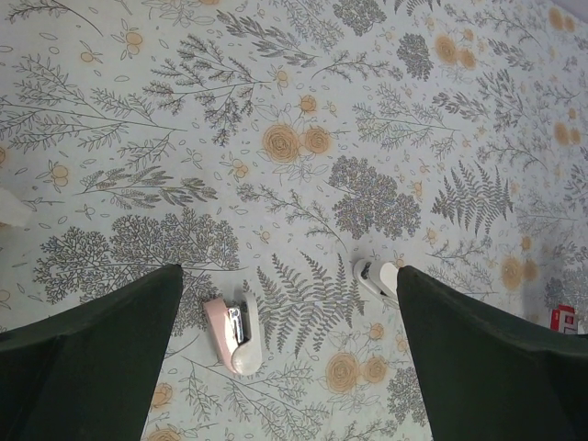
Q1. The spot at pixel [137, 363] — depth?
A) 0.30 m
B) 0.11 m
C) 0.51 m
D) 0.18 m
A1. B

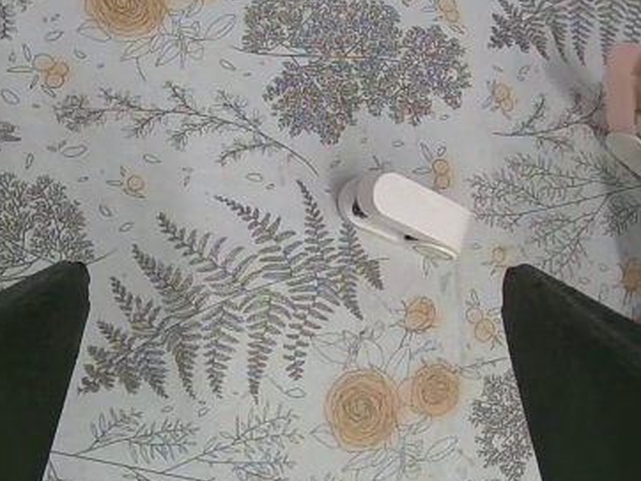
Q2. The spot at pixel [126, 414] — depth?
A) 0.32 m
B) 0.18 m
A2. A

